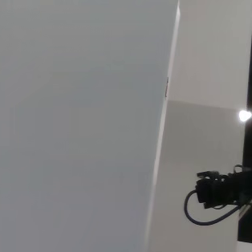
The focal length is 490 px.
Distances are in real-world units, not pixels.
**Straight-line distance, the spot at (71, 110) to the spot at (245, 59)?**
Approx. 1483 mm.

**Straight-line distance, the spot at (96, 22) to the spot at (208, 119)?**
Approx. 1142 mm.

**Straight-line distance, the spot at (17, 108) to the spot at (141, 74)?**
Approx. 237 mm.

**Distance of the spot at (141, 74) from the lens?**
Approx. 921 mm.

